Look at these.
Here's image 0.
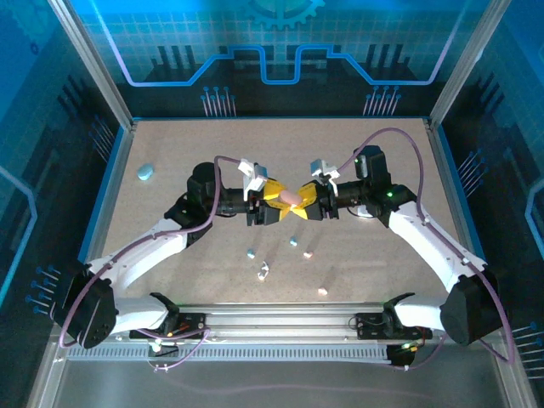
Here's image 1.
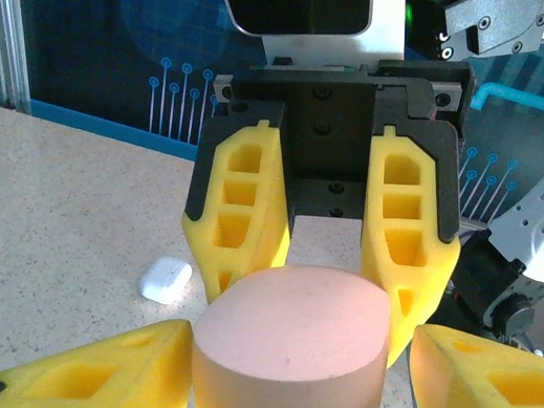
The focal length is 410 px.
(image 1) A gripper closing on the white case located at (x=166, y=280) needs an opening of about 45 mm.
